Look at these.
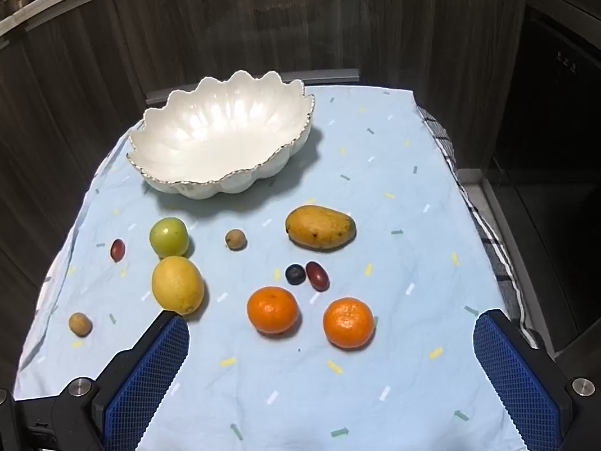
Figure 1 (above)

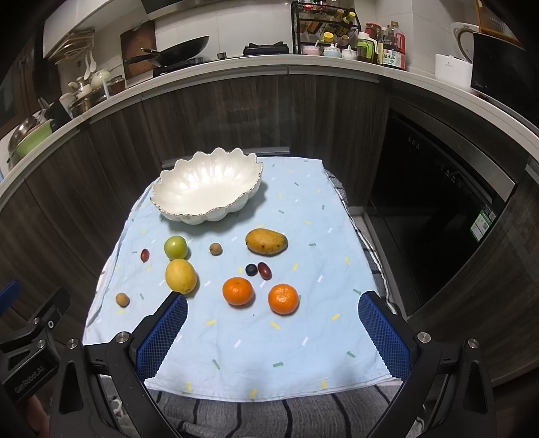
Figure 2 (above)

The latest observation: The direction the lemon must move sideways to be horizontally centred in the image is right.
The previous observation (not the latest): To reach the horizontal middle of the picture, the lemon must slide right.
